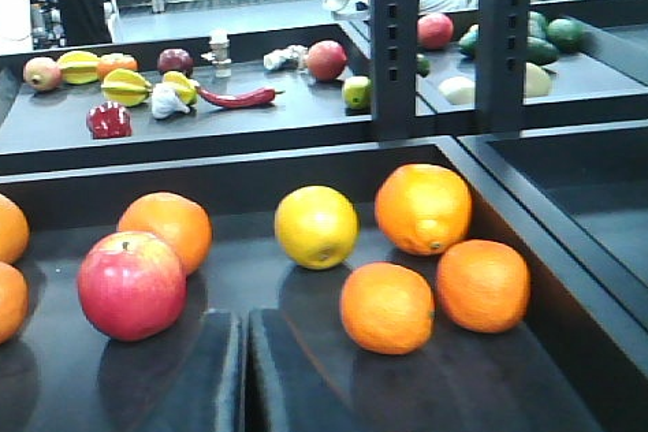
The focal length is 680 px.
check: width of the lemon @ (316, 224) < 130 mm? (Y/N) Y
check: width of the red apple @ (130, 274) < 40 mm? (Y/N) N
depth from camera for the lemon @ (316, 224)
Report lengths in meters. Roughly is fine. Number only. 0.66
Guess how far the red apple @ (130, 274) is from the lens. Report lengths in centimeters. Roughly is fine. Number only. 57
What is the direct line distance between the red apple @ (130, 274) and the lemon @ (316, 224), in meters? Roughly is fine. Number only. 0.19
